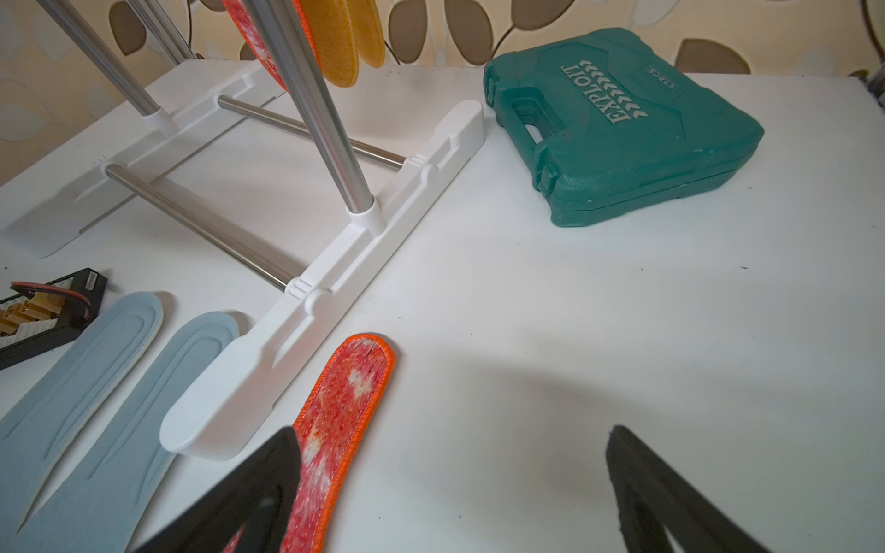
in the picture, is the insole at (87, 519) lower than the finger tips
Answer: Yes.
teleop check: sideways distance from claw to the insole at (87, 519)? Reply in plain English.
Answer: For the fingers to line up with the insole at (87, 519), the hand should shift 24.7 centimeters to the left.
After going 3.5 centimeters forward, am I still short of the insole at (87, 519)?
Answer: Yes
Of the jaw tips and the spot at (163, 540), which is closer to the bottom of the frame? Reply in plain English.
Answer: The spot at (163, 540) is closer to the bottom edge than the jaw tips.
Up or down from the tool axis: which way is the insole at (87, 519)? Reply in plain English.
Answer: To aim directly at the insole at (87, 519), the end effector must shift, in its own frame, down.
